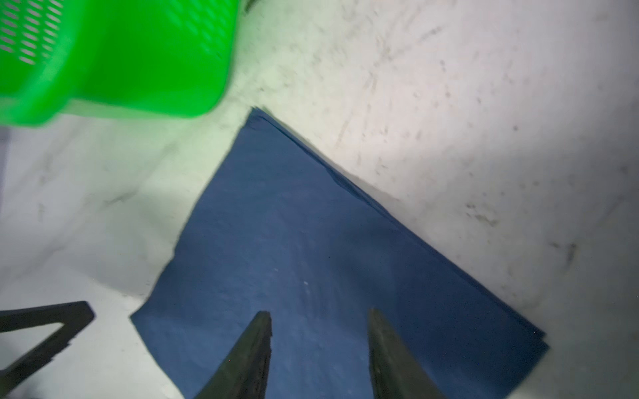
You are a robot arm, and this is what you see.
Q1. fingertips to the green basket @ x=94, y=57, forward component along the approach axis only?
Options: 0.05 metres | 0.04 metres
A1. 0.05 metres

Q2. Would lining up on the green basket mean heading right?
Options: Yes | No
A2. No

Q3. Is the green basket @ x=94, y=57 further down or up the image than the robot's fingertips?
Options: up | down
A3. up

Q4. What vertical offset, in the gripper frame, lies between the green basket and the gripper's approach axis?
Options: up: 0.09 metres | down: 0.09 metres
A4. up: 0.09 metres

